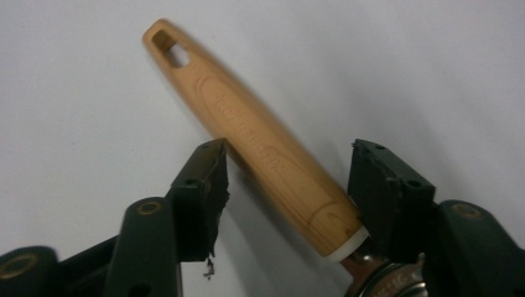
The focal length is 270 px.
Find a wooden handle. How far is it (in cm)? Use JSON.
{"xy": [308, 198], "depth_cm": 9.8}
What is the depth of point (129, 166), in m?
0.12
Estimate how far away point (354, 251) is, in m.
0.09
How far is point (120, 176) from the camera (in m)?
0.12
